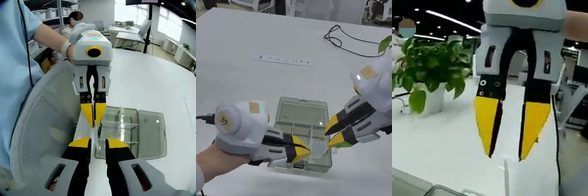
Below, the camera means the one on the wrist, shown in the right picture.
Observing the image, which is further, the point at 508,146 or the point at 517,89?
the point at 517,89

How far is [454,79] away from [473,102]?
0.273 meters

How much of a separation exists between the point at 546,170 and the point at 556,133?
0.271 meters

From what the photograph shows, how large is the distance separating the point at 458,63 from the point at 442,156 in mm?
385

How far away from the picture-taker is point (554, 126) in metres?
0.663

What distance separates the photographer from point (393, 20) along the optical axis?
14.904 ft

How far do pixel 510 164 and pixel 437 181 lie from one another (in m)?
0.171

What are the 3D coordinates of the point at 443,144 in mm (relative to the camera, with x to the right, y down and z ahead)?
(-126, 119, 428)

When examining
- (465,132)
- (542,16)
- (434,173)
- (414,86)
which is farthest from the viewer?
(414,86)

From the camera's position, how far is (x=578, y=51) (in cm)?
527.9

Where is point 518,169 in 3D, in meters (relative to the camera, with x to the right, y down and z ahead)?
(0.062, 0.157, 0.348)

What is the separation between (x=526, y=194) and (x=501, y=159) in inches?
4.94

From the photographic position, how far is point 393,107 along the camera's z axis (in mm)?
712

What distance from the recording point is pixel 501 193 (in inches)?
10.46

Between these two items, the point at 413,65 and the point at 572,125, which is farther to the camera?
the point at 572,125

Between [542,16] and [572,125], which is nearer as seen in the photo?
[542,16]

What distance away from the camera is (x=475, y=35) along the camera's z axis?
5.613 m

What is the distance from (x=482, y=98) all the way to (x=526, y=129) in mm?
45

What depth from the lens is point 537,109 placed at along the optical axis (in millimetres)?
131

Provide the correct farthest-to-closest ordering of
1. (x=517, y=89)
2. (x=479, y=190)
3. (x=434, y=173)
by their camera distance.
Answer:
(x=517, y=89) > (x=434, y=173) > (x=479, y=190)

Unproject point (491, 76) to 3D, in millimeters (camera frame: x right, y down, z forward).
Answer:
(1, -19, 149)

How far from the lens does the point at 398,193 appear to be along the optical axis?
0.208m

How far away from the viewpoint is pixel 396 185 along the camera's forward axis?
223 mm
